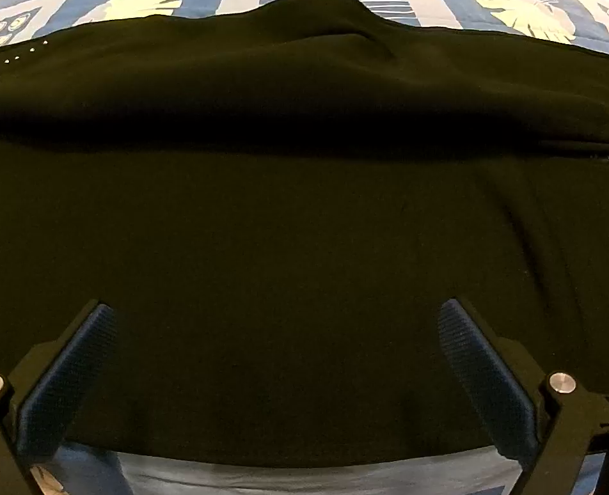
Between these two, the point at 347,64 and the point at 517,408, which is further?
the point at 347,64

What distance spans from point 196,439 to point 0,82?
11.82 inches

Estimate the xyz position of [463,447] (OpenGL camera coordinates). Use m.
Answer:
(0.067, -0.086, -0.141)

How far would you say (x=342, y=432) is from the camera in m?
0.146

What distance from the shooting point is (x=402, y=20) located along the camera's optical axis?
11.91 inches

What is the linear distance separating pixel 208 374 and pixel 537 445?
0.420ft

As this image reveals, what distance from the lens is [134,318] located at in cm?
16.8

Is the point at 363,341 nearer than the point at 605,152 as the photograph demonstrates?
Yes

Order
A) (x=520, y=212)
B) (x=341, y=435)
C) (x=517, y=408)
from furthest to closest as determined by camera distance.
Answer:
(x=520, y=212), (x=341, y=435), (x=517, y=408)

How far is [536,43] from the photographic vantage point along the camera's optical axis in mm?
277

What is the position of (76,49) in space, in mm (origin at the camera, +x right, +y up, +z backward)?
(-197, 165, -266)

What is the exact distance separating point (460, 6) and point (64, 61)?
37.8 cm

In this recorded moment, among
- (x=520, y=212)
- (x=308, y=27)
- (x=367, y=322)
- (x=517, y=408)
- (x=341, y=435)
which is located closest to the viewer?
(x=517, y=408)

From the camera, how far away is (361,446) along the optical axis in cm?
14.3

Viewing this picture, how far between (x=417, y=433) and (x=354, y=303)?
2.52 inches

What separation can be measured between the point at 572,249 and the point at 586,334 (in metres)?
0.049

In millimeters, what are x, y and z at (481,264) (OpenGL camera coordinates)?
(86, -10, -180)

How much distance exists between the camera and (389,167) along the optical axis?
0.210 metres

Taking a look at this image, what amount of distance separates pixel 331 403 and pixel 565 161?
0.678ft

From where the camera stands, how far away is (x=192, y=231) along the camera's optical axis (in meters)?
0.192

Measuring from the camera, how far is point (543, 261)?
0.588 feet

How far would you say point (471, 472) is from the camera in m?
0.144

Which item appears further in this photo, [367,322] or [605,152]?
[605,152]
